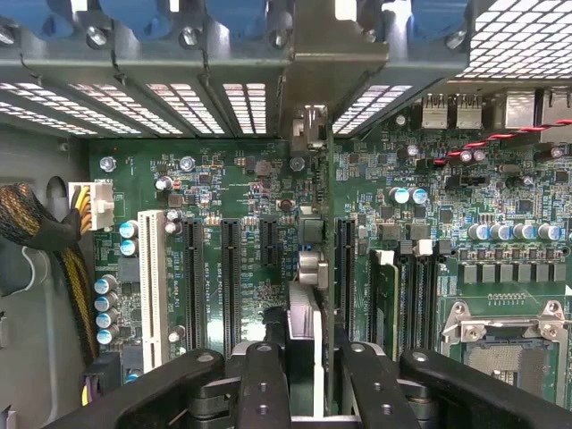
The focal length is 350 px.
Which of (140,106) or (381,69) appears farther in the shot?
(140,106)

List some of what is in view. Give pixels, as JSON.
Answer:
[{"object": "gpu", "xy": [328, 232]}]

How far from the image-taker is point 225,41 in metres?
0.079

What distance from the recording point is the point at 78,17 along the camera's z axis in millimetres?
75

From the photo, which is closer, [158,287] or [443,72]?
[443,72]

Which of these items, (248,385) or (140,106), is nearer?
(248,385)

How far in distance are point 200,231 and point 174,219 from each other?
15 millimetres

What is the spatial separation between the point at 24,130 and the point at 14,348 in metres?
0.090

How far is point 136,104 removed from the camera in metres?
0.114

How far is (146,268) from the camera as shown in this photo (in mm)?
178

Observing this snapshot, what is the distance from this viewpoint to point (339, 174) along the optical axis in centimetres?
19.1

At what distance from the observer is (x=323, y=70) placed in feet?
0.284

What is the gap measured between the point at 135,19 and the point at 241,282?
14.3 cm

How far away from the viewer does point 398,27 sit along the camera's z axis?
8.0 centimetres

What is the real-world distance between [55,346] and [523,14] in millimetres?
223

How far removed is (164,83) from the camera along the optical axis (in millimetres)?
93

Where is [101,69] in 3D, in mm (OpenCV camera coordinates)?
(-43, -35, 82)

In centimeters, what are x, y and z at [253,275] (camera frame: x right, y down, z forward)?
(-1.7, 3.1, 19.3)
